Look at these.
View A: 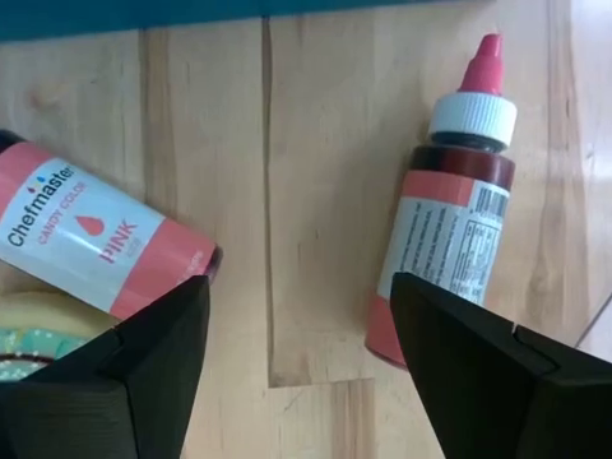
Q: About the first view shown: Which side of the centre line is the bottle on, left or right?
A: Left
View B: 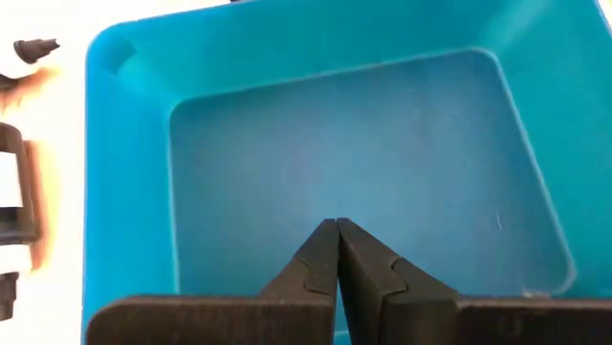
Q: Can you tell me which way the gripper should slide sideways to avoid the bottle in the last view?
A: Right
